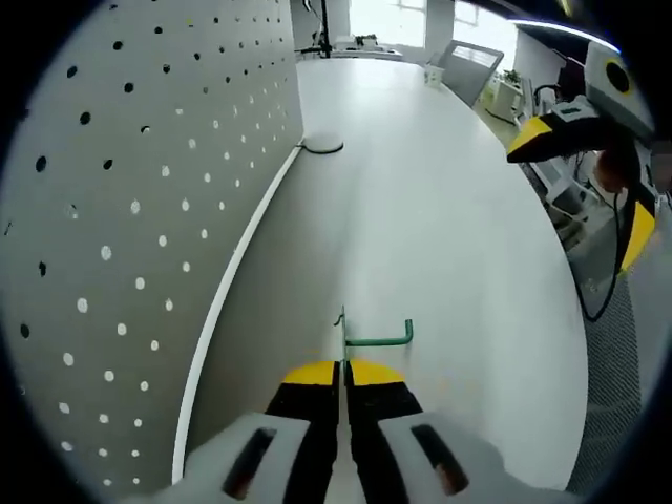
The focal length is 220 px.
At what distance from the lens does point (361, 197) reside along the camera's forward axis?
0.211 m

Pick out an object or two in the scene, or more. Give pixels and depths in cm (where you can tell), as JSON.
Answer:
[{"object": "white table", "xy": [441, 231], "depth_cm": 18.5}, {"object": "white pegboard mounting plate", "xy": [114, 210]}, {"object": "green wire hook", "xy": [378, 341]}]

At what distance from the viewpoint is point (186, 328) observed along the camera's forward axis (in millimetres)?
113

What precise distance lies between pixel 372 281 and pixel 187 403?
0.167m

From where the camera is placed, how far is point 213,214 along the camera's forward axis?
5.25 inches

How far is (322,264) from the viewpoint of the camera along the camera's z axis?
0.560 feet

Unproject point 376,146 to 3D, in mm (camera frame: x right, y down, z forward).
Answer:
(51, -148, 271)

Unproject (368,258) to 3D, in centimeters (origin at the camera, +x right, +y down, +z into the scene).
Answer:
(2.3, 0.2, 17.2)

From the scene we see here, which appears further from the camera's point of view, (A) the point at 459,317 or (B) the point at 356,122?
(B) the point at 356,122

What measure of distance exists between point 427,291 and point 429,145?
0.236 meters

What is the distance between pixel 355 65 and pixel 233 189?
1137mm

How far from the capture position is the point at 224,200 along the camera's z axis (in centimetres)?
14.3

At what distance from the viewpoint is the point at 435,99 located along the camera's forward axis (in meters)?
0.444

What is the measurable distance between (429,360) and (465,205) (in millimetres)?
164

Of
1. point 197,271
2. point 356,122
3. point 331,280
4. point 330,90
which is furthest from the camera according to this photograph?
point 330,90

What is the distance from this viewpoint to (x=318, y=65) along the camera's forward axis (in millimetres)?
841

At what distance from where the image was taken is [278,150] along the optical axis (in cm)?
21.5

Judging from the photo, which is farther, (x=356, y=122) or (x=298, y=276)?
(x=356, y=122)
